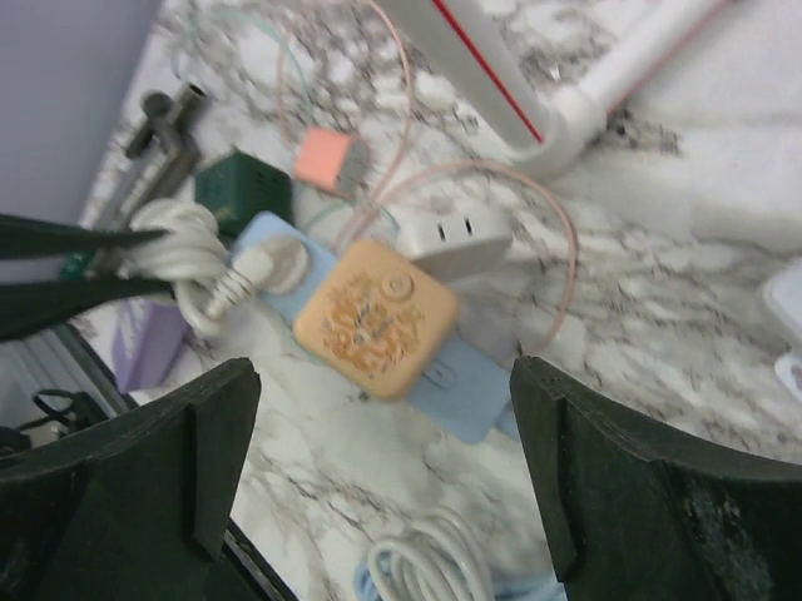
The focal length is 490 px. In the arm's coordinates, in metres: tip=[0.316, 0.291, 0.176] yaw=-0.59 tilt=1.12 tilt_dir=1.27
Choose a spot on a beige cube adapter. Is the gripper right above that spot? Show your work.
Beige cube adapter: at (380, 318)
Going straight down, the gripper lands at: (537, 376)
Gap right in the picture ≈ -0.031 m
Gap up in the picture ≈ 0.023 m
Picture right, in the arm's axes = (cos(yaw), sin(yaw)) = (cos(-0.59), sin(-0.59)) = (0.831, -0.556)
Picture up, in the arm's axes = (-sin(yaw), cos(yaw)) = (0.556, 0.831)
Move = gap right * picture right + gap up * picture up = -0.031 * (0.831, -0.556) + 0.023 * (0.556, 0.831) = (-0.013, 0.036) m
Goal = tip + move = (0.316, 0.291) + (-0.013, 0.036) = (0.303, 0.327) m
Length of the move = sqrt((-0.013)^2 + 0.036^2) = 0.038 m
Lined up (within 0.02 m)? 0.038 >= 0.02, so no
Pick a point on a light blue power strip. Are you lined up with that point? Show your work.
Light blue power strip: at (460, 391)
Going straight down, the gripper lands at: (537, 376)
Gap right in the picture ≈ -0.027 m
Gap up in the picture ≈ -0.008 m
Picture right, in the arm's axes = (cos(yaw), sin(yaw)) = (cos(-0.59), sin(-0.59)) = (0.831, -0.556)
Picture up, in the arm's axes = (-sin(yaw), cos(yaw)) = (0.556, 0.831)
Move = gap right * picture right + gap up * picture up = -0.027 * (0.831, -0.556) + (-0.008) * (0.556, 0.831) = (-0.027, 0.008) m
Goal = tip + move = (0.316, 0.291) + (-0.027, 0.008) = (0.289, 0.299) m
Length of the move = sqrt((-0.027)^2 + 0.008^2) = 0.028 m
Lined up (within 0.02 m)? 0.028 >= 0.02, so no
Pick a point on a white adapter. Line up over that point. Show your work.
White adapter: at (455, 247)
Going straight down, the gripper lands at: (537, 376)
Gap right in the picture ≈ -0.006 m
Gap up in the picture ≈ 0.055 m
Picture right, in the arm's axes = (cos(yaw), sin(yaw)) = (cos(-0.59), sin(-0.59)) = (0.831, -0.556)
Picture up, in the arm's axes = (-sin(yaw), cos(yaw)) = (0.556, 0.831)
Move = gap right * picture right + gap up * picture up = -0.006 * (0.831, -0.556) + 0.055 * (0.556, 0.831) = (0.026, 0.049) m
Goal = tip + move = (0.316, 0.291) + (0.026, 0.049) = (0.342, 0.340) m
Length of the move = sqrt(0.026^2 + 0.049^2) = 0.055 m
Lined up before moving (within 0.02 m)? 0.055 >= 0.02, so no
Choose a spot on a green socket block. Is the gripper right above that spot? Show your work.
Green socket block: at (241, 187)
Going straight down, the gripper lands at: (537, 376)
Gap right in the picture ≈ -0.184 m
Gap up in the picture ≈ 0.135 m
Picture right, in the arm's axes = (cos(yaw), sin(yaw)) = (cos(-0.59), sin(-0.59)) = (0.831, -0.556)
Picture up, in the arm's axes = (-sin(yaw), cos(yaw)) = (0.556, 0.831)
Move = gap right * picture right + gap up * picture up = -0.184 * (0.831, -0.556) + 0.135 * (0.556, 0.831) = (-0.078, 0.214) m
Goal = tip + move = (0.316, 0.291) + (-0.078, 0.214) = (0.238, 0.505) m
Length of the move = sqrt((-0.078)^2 + 0.214^2) = 0.228 m
Lined up (within 0.02 m)? 0.228 >= 0.02, so no
